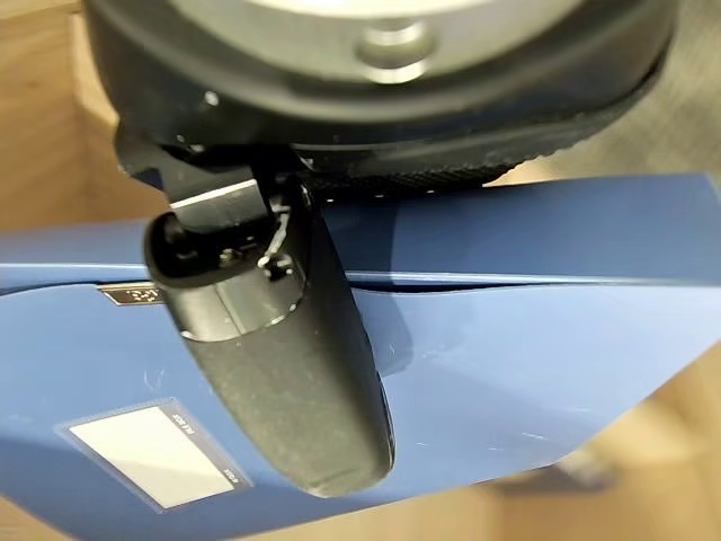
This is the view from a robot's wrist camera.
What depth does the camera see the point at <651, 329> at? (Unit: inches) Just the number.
3.9
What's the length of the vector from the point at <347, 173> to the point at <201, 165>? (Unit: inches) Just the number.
1.1
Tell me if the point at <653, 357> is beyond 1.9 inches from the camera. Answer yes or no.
yes
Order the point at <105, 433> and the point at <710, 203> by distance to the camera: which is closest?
point at <710, 203>
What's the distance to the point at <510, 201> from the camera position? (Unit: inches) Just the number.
4.1
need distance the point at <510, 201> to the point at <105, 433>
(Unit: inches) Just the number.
7.0
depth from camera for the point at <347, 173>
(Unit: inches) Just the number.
2.9
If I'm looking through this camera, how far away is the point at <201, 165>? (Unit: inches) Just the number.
2.4
